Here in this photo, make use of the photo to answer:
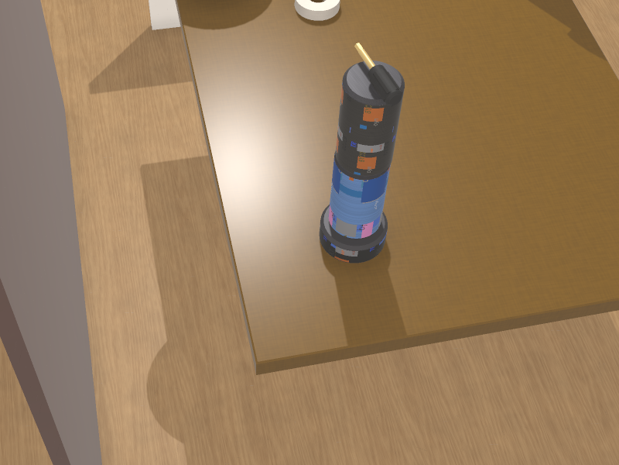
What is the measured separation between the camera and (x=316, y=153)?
4.349 feet

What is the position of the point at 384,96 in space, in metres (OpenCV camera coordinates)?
(0.077, -0.138, 0.985)

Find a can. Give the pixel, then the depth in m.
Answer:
(357, 202), 1.135 m

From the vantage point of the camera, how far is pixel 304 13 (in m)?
1.484

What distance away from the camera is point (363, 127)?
3.382 ft

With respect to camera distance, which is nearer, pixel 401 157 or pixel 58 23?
pixel 401 157

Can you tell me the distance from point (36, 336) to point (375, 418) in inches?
33.35

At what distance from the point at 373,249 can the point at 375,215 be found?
0.053 meters

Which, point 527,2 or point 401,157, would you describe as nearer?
point 401,157

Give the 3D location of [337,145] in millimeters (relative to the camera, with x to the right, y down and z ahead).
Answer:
(32, -98, 1089)

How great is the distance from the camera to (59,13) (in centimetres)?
238.5

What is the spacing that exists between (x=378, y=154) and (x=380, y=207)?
111 millimetres

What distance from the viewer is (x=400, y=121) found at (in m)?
1.368

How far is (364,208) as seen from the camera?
1.145 meters

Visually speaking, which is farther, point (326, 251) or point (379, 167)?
point (326, 251)

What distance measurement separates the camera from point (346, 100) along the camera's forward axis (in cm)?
102.0

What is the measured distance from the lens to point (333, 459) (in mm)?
1717

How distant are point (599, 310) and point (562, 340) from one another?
69.2 centimetres
